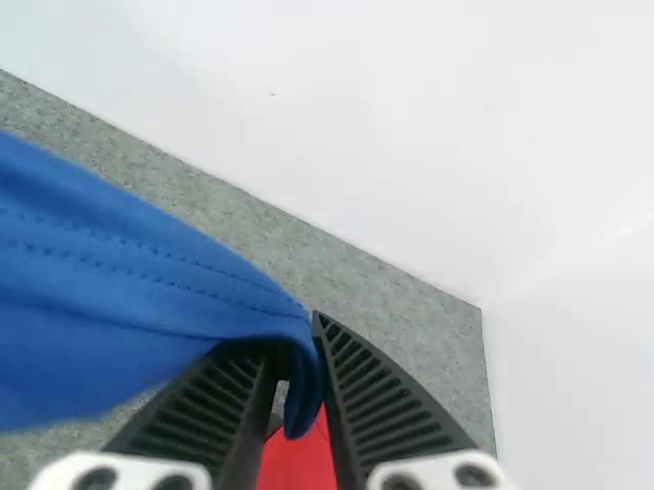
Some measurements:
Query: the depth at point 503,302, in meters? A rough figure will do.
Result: About 0.63 meters from the camera.
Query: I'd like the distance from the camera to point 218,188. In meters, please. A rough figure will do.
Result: Its depth is about 0.52 meters.
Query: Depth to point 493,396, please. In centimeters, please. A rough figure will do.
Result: Its depth is about 58 centimeters.
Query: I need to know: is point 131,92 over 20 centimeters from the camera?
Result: Yes.
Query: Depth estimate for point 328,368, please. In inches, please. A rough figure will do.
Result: Somewhere near 4 inches.
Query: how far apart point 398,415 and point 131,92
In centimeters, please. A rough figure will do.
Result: Around 47 centimeters.
